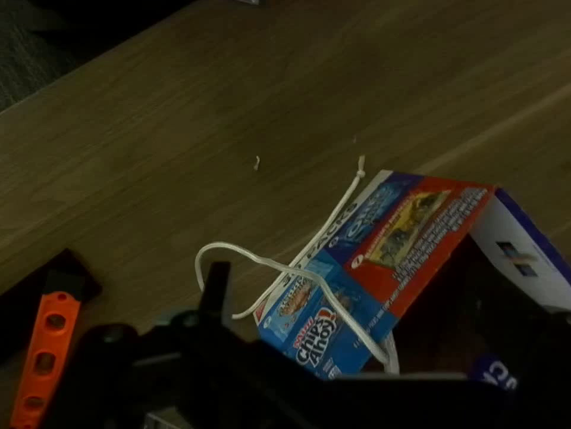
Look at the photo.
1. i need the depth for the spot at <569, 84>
Approximately 22.0in.
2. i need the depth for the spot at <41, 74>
Approximately 40.9in.
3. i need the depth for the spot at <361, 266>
Approximately 15.6in.
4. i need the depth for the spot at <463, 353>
Approximately 21.3in.
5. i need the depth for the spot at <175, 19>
Approximately 18.5in.
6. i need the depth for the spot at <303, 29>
Approximately 19.4in.
